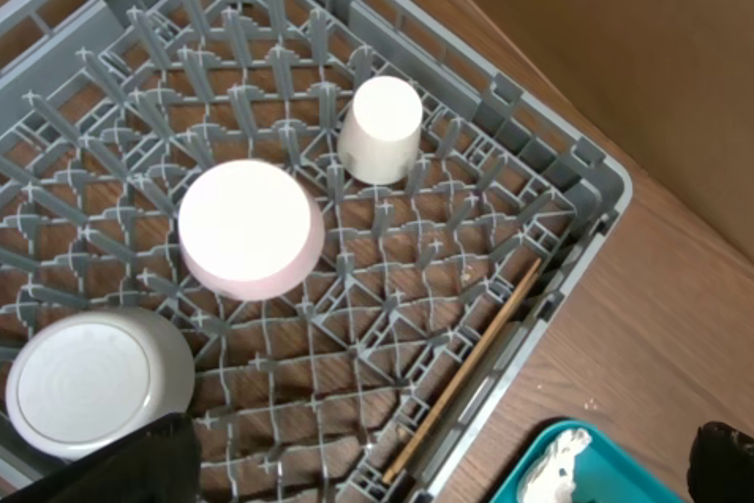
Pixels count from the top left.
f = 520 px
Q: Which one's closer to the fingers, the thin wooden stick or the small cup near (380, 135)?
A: Closest is the small cup.
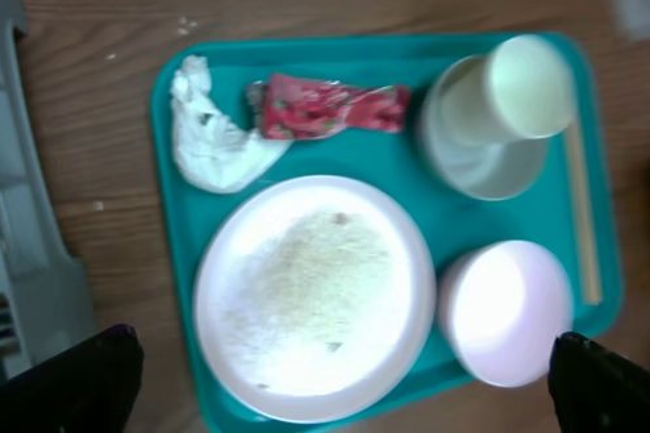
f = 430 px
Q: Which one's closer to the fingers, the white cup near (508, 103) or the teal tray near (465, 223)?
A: Closest is the white cup.
